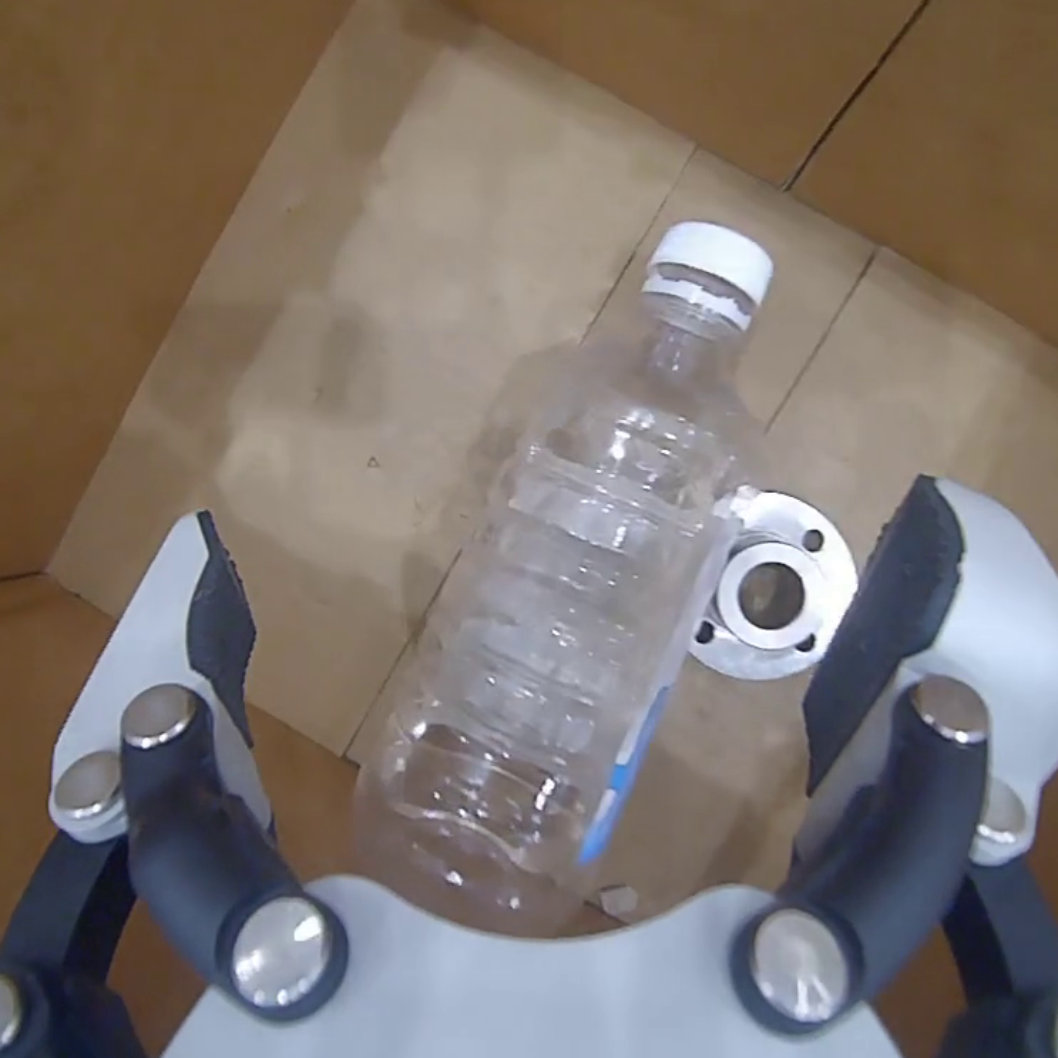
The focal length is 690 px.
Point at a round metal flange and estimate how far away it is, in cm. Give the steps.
Location: (786, 585)
Edge pixels: (749, 679), (815, 509)
Span in the image = √((815 − 749)² + (679 − 509)²) = 182 px
Physical span ≈ 5.4 cm
Distance from the camera = focal length × physical span / span in the image = 690 × 5.4 / 182 = 20.5 cm
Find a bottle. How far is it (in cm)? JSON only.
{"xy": [527, 701], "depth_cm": 16.1}
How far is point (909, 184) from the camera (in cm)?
16.4
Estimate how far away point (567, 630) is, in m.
0.17
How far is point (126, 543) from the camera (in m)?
0.21
